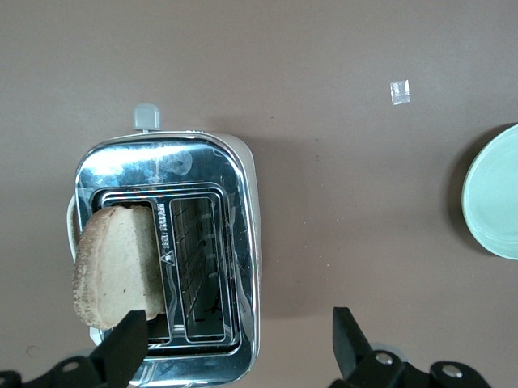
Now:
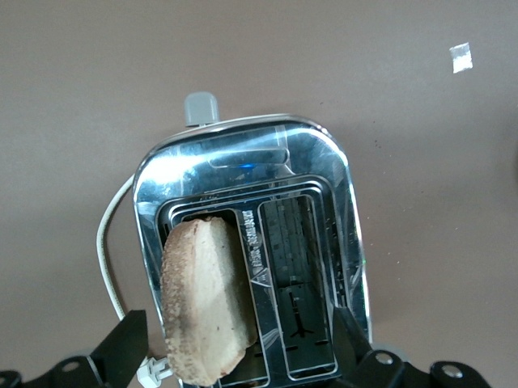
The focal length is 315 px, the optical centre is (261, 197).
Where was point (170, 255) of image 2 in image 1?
[87, 229]
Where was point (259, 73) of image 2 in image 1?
[220, 85]
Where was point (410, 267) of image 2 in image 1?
[338, 270]
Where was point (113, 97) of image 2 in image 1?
[93, 92]
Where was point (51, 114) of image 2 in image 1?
[39, 100]
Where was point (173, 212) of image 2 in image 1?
[105, 198]
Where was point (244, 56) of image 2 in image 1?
[208, 70]
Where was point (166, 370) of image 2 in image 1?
hidden
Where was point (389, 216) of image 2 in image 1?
[323, 223]
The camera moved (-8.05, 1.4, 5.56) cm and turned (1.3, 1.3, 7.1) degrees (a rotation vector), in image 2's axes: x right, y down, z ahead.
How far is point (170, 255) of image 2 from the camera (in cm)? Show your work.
In image 1: (87, 229)
Lens distortion: small
With the camera's turn undone = (87, 229) rotated by (-1.3, -1.3, -7.1) degrees = (83, 259)
Disparity in x = 83 - 170 = -87 px
Pixels from centre = 83 - 261 = -178 px
Depth = (focal length * move right - pixels from centre * move ahead) / disparity = (315 * (-8.05) - (-178) * 5.56) / (-87) = (-2535.75 - (-989.68)) / (-87) = -1546.07 / (-87) = 17.8 cm
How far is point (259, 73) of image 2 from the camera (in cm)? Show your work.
In image 1: (220, 85)
Lens distortion: small
With the camera's turn undone = (220, 85) rotated by (-1.3, -1.3, -7.1) degrees = (200, 99)
Disparity in x = 200 - 259 = -59 px
Pixels from centre = 200 - 261 = -61 px
Depth = (focal length * move right - pixels from centre * move ahead) / disparity = (315 * (-8.05) - (-61) * 5.56) / (-59) = (-2535.75 - (-339.16)) / (-59) = -2196.59 / (-59) = 37.2 cm
